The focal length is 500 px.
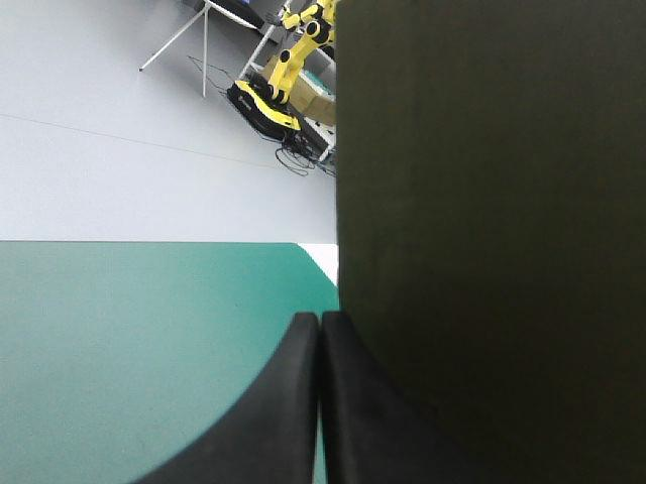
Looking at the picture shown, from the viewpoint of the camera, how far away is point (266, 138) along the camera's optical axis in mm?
3865

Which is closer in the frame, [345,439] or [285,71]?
[345,439]

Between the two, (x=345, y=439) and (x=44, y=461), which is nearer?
(x=345, y=439)

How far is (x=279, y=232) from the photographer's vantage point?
2776 millimetres

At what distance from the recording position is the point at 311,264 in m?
0.963

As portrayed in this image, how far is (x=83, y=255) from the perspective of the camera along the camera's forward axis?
0.620m

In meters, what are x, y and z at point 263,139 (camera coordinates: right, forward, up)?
(-0.424, 3.814, 0.597)

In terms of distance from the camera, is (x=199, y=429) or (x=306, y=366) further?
(x=199, y=429)

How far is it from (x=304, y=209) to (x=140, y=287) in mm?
2637

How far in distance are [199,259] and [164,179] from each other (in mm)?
1815

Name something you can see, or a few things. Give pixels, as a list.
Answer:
- shadowed board (486, 202)

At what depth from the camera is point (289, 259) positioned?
927mm

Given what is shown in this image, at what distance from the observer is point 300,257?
3.145 feet

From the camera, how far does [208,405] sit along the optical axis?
1.793 ft

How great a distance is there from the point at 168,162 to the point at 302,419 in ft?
8.823

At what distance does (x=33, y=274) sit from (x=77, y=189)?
5.219ft

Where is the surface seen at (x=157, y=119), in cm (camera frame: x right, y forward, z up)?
(-95.3, 296.0, 58.0)

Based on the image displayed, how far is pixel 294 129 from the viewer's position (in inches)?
156.93
